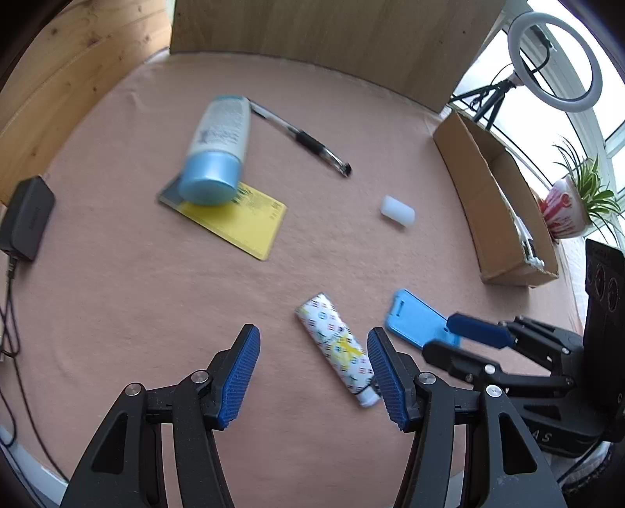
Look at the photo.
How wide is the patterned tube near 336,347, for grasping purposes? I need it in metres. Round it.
Approximately 0.02 metres.

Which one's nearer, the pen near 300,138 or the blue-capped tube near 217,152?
It looks like the blue-capped tube is nearer.

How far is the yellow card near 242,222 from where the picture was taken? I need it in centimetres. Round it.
Close to 16 centimetres.

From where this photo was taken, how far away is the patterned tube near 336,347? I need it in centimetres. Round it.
Close to 14 centimetres.

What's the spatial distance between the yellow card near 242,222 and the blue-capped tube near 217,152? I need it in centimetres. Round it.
About 6 centimetres apart.

